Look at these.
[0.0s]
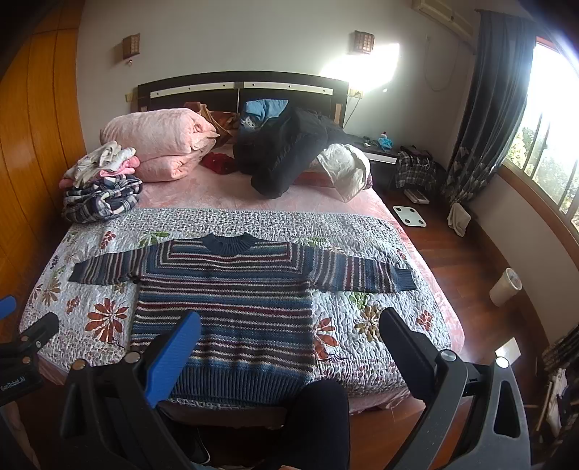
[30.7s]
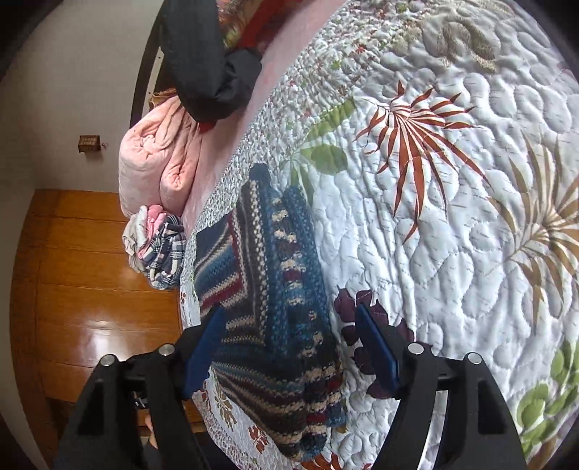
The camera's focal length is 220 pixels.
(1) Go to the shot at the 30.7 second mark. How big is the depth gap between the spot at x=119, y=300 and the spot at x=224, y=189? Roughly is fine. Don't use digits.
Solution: One hundred seventeen centimetres.
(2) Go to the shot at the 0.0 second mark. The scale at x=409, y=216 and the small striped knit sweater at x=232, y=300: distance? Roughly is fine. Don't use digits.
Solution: One hundred eighty-six centimetres.
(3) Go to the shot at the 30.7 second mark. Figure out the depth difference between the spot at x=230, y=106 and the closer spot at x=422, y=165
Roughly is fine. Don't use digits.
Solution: Twenty-five centimetres.
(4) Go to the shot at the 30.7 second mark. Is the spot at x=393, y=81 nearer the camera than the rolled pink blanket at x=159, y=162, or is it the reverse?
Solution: The spot at x=393, y=81.
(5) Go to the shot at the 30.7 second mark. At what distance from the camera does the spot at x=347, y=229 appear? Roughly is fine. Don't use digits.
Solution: Fifteen centimetres.
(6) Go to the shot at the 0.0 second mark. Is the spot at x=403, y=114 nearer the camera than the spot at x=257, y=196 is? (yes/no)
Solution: No.
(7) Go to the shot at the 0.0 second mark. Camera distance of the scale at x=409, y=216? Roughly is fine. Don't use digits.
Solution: One hundred eighty-six centimetres.
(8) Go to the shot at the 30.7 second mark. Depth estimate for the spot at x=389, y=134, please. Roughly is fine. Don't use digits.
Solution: Thirteen centimetres.
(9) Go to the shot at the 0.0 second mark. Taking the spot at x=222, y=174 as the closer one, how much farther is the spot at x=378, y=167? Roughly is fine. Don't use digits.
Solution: Seventy-eight centimetres.
